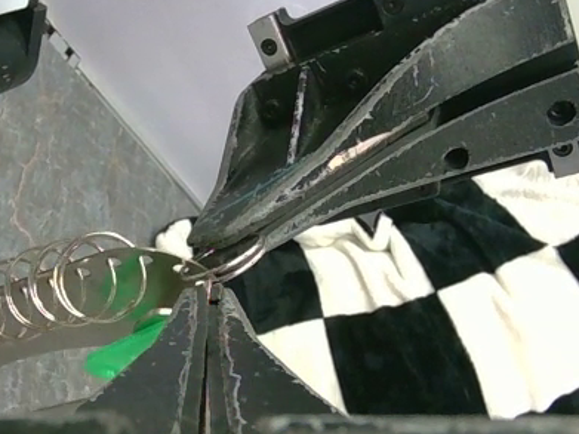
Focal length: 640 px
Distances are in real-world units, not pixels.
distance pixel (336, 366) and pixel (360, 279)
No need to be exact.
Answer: 95 millimetres
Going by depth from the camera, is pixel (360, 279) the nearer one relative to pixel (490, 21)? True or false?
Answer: false
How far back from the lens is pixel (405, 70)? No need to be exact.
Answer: 183 millimetres
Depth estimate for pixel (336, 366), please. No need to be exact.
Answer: 650 millimetres
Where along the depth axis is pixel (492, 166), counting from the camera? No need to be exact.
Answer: 200 millimetres
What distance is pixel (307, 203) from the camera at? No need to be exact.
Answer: 176 millimetres
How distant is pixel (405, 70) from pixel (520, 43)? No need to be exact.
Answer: 33 millimetres
